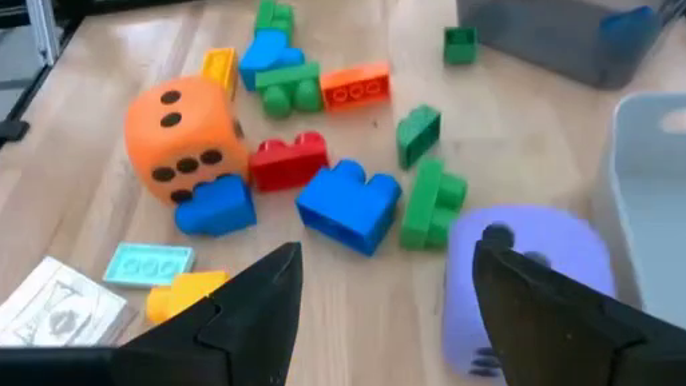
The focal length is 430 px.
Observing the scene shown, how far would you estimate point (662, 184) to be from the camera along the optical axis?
0.32m

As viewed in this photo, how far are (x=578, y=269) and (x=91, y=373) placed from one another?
22.9 centimetres

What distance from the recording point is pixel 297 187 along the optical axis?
0.37m

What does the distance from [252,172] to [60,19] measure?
45.1cm

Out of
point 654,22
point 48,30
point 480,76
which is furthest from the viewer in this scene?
point 48,30

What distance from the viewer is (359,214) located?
310 mm

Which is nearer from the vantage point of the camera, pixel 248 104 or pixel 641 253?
pixel 641 253

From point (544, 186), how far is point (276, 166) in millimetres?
213

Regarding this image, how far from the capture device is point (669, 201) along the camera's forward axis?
1.029 feet

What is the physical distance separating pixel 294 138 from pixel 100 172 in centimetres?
19.1

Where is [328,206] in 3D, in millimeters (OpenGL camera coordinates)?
(-11, -10, -317)

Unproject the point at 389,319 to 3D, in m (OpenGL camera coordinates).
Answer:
(0.032, -0.086, -0.295)

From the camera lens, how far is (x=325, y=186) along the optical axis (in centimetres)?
32.9

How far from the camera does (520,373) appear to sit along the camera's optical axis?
83 mm

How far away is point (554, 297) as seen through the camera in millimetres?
73

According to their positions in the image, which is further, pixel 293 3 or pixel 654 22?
pixel 293 3

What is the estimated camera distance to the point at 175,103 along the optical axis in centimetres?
33.3
